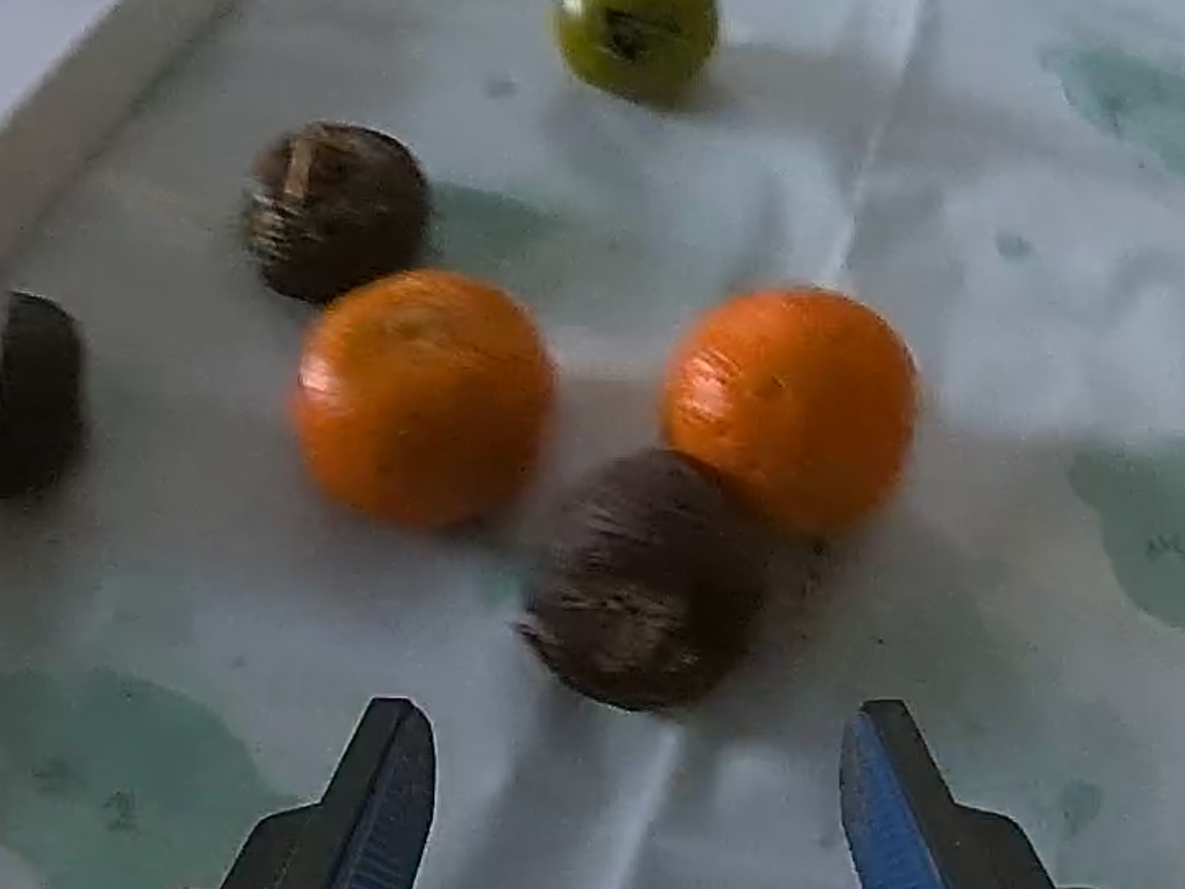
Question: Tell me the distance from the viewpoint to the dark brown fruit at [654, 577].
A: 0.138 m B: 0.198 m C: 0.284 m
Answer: A

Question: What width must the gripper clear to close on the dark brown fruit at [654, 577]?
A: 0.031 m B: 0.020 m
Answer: A

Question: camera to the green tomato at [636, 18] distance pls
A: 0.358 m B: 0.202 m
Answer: B

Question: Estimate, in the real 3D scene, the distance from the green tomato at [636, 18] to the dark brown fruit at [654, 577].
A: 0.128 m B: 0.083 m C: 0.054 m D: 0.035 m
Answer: A

